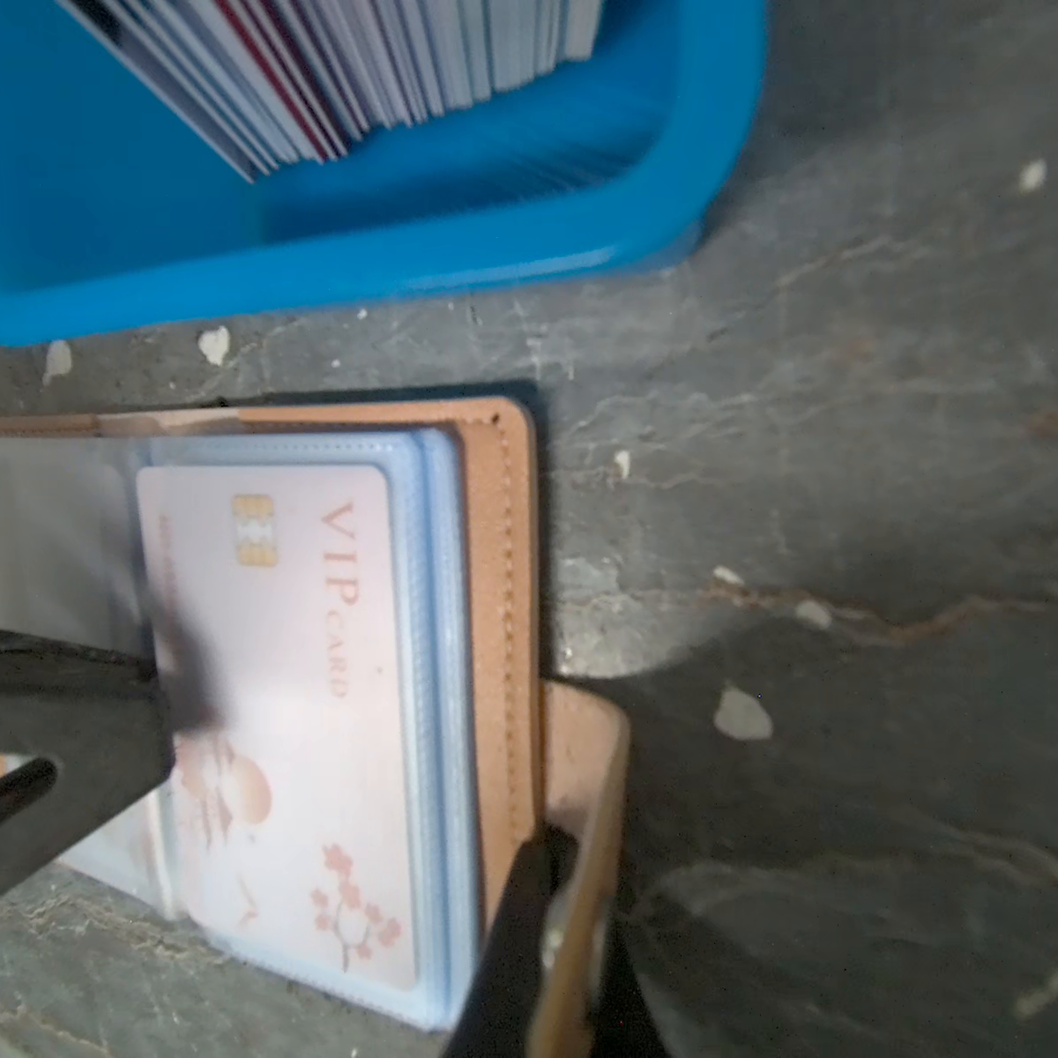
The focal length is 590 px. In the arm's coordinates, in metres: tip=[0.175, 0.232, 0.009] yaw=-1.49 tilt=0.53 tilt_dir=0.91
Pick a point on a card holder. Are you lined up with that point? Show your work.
Card holder: pixel (506, 586)
Spot straight below the gripper: (573, 858)
Gap right in the image ≈ -0.009 m
Gap up in the image ≈ 0.043 m
Image right, in the arm's axes = (cos(yaw), sin(yaw)) = (cos(-1.49), sin(-1.49)) = (0.081, -0.997)
Image up, in the arm's axes = (-sin(yaw), cos(yaw)) = (0.997, 0.081)
Move = gap right × image right + gap up × image up = -0.009 × (0.081, -0.997) + 0.043 × (0.997, 0.081) = (0.042, 0.012) m
Target = tip + move = (0.175, 0.232) + (0.042, 0.012) = (0.217, 0.244) m
Distance to move = √(0.042² + 0.012²) = 0.044 m
Lined up (within 0.02 m)? 0.044 ≥ 0.02, so no
